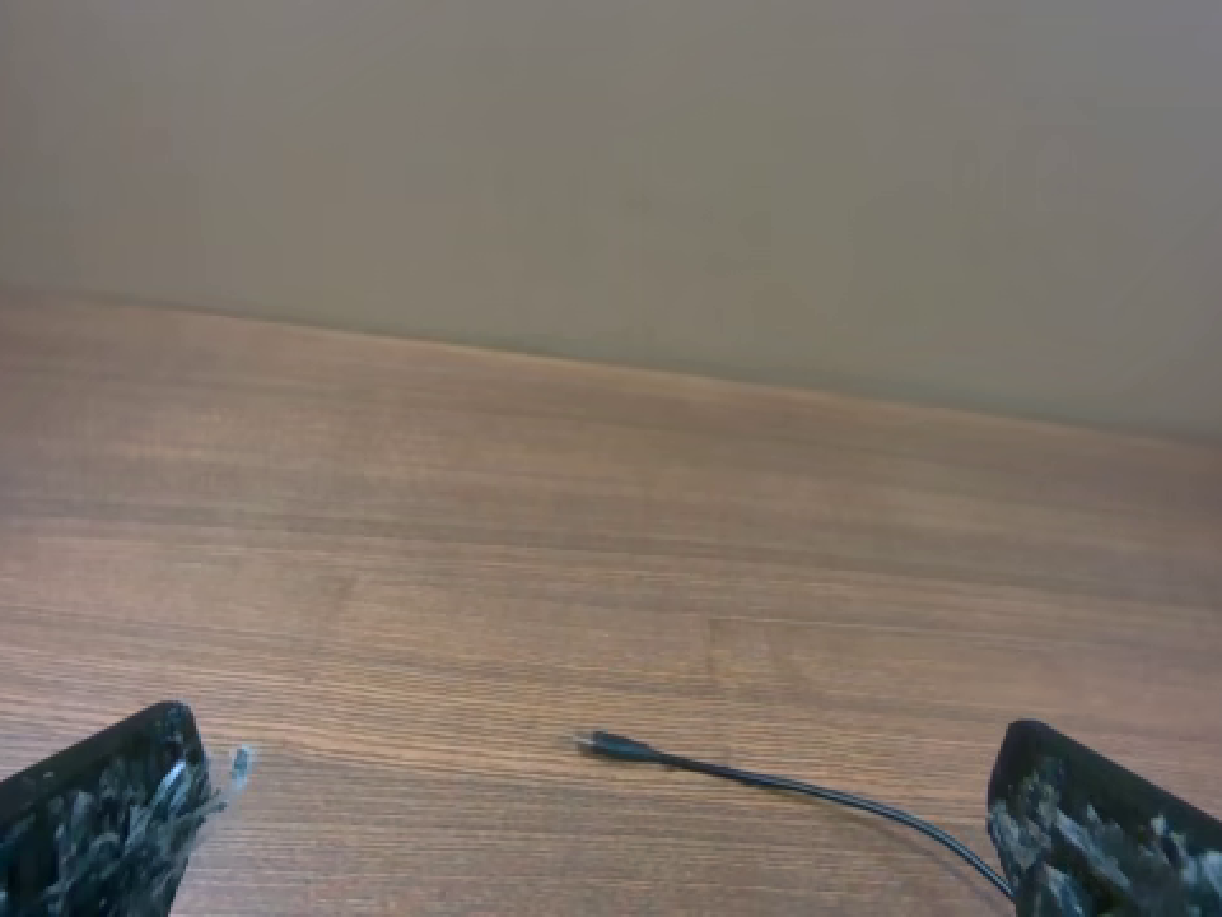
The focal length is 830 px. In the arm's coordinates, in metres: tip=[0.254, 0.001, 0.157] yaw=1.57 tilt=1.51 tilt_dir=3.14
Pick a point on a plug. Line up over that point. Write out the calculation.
Plug: pixel (607, 747)
Spot straight below the gripper: below the picture
Offset right in the picture ≈ 0.021 m
Offset up in the picture ≈ 0.151 m
Picture right, in the arm's axes = (cos(yaw), sin(yaw)) = (cos(1.57), sin(1.57)) = (0.001, 1.000)
Picture up, in the arm's axes = (-sin(yaw), cos(yaw)) = (-1.000, 0.001)
Move = offset right * picture right + offset up * picture up = 0.021 * (0.001, 1.000) + 0.151 * (-1.000, 0.001) = (-0.151, 0.021) m
Target = tip + move = (0.254, 0.001) + (-0.151, 0.021) = (0.103, 0.022) m
Distance to move = sqrt((-0.151)^2 + 0.021^2) = 0.152 m
Lined up before moving (within 0.02 m)? 0.152 >= 0.02, so no
